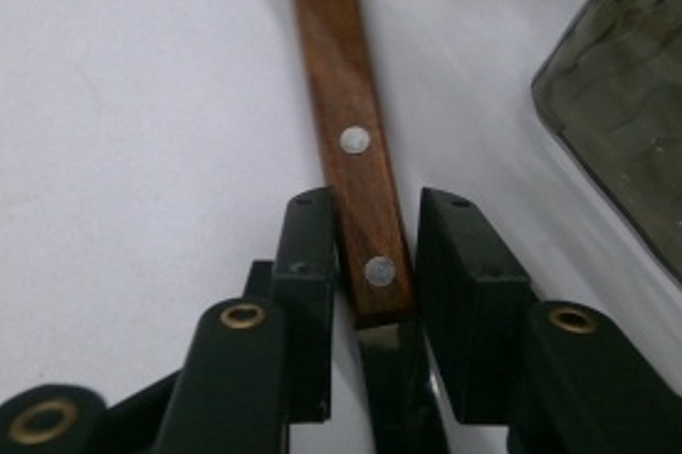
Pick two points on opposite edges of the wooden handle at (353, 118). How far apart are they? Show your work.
Actual span ~ 1.1 cm
Edges: (317, 126), (378, 114)
Span in pixels = sqrt((378 - 317)**2 + (126 - 114)**2) = 62 px
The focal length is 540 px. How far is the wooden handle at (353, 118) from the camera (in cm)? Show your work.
Depth = focal length * actual span / span in pixels = 540 * 1.1 / 62 = 9.6 cm
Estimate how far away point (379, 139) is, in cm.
9.7
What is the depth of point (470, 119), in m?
0.12
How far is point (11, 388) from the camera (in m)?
0.10
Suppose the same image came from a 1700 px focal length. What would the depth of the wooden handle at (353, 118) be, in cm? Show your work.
Depth = focal length * actual span / span in pixels = 1700 * 1.1 / 62 = 30.2 cm
